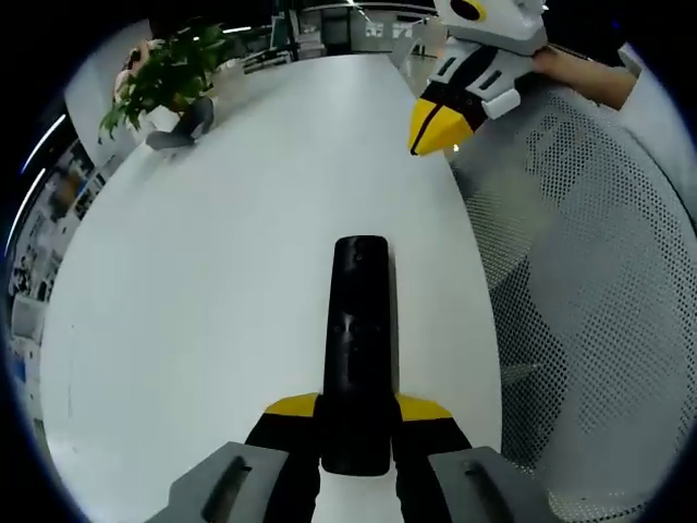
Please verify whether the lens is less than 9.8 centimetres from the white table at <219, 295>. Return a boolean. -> False
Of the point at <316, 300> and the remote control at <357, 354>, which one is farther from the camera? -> point at <316, 300>
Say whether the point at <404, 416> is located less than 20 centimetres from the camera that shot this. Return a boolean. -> True
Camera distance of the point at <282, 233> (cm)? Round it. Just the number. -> 19
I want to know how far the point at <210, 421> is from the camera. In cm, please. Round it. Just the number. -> 12
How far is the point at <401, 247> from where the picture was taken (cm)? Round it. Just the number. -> 18
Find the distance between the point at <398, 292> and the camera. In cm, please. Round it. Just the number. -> 16
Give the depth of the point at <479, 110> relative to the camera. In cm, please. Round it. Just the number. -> 11
